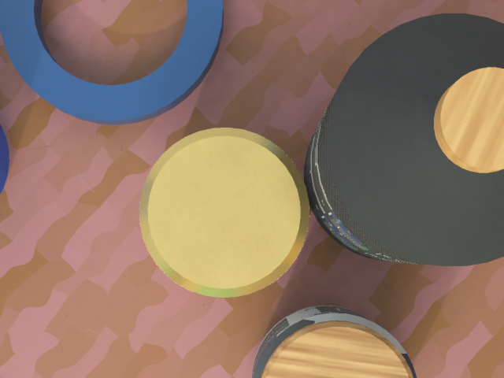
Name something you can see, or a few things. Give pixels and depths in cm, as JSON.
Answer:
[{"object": "bottle", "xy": [416, 146], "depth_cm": 44.7}]

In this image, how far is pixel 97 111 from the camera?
0.704 meters

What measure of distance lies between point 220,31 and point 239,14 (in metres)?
0.028

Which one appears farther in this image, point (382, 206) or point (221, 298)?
point (221, 298)

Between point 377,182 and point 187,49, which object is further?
point 187,49

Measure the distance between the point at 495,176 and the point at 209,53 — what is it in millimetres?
287

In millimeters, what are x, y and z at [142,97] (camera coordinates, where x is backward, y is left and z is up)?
(-704, 54, 45)

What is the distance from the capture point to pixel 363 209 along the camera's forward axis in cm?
48.6

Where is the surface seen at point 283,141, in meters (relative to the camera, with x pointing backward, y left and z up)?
(-0.727, -0.016, 0.024)

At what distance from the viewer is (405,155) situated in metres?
0.454

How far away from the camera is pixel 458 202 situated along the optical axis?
0.455 meters

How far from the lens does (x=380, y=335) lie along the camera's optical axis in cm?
61.3

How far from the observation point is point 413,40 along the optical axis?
1.575 ft

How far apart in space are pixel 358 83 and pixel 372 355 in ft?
0.546

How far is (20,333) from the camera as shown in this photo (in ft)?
2.373

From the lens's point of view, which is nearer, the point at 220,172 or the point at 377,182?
the point at 377,182

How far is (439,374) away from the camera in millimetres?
722

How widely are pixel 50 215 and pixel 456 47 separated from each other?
1.039 ft
